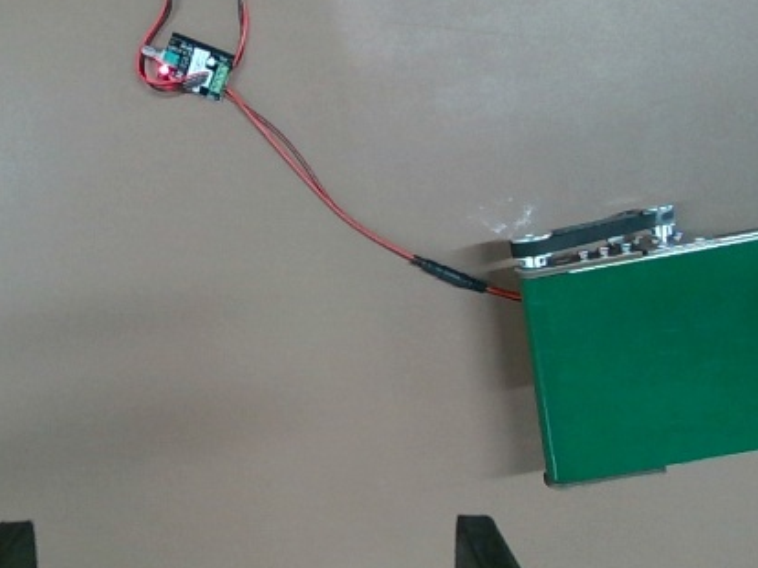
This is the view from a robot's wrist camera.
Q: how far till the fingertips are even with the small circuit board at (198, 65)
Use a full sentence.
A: Ignoring sideways offset, the small circuit board at (198, 65) is ahead of the fingertips along the approach axis by 369 millimetres.
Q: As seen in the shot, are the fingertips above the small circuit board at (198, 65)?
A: No.
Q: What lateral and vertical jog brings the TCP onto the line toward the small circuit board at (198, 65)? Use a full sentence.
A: To point right at the small circuit board at (198, 65), I need to shift 61 millimetres left and 177 millimetres up.
